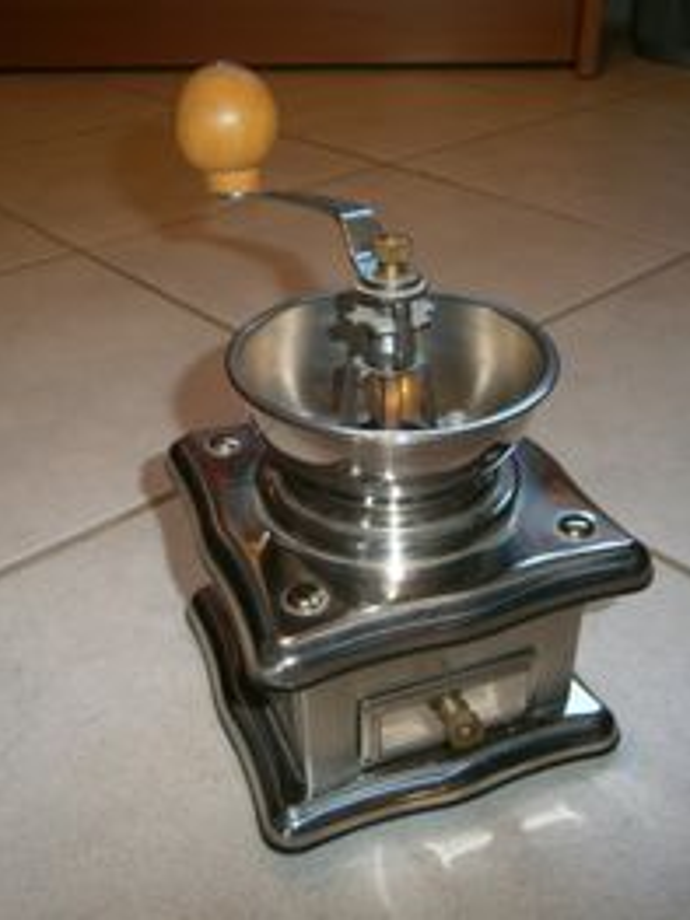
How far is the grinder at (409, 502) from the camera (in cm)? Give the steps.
Edges: (226, 60), (470, 797)
Actual size ~ 24.5 cm
Size in the image = sqrt((470 - 226)**2 + (797 - 60)**2) = 776 px
Focal length ~ 920 px
Depth = focal length * actual size / size in the image = 920 * 24.5 / 776 = 29.0 cm
